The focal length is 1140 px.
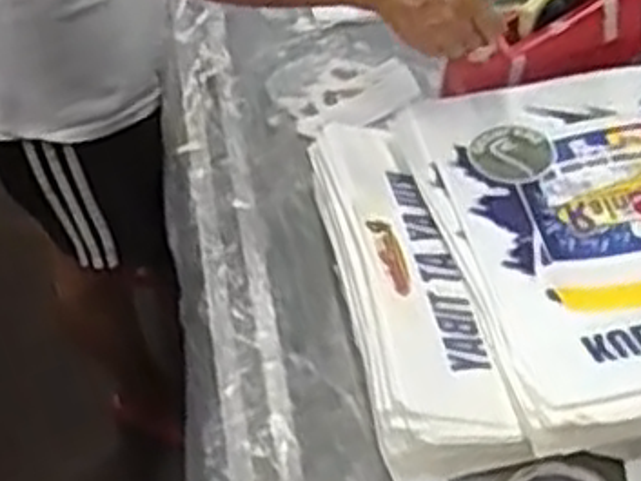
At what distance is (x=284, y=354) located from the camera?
2.815 feet

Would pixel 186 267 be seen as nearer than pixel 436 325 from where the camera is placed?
No

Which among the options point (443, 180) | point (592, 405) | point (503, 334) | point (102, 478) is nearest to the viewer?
point (592, 405)

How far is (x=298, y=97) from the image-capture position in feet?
3.657

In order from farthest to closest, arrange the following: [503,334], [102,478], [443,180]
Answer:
[102,478], [443,180], [503,334]

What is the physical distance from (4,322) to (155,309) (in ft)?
0.880

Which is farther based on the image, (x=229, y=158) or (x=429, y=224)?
(x=229, y=158)

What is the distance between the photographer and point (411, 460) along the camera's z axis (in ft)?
2.552

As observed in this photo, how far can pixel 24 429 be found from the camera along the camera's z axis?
1818 millimetres

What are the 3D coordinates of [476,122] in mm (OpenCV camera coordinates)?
(138, -104, 1006)

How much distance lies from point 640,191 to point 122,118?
562mm

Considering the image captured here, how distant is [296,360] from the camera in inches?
33.56

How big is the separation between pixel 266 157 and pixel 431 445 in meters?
0.366

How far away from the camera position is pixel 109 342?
5.696 ft

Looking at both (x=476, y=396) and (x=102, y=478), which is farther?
(x=102, y=478)

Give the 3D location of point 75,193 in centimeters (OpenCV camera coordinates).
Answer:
(-26.8, -5.1, 127.9)

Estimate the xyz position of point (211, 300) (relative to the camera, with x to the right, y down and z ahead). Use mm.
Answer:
(-86, 48, 910)

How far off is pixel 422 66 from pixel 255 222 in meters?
0.268

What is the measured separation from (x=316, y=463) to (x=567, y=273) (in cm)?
24.2

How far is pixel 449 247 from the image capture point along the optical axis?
896 mm

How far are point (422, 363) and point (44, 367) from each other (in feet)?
3.636

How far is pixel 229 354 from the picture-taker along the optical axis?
86.3cm

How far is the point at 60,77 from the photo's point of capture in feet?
4.249
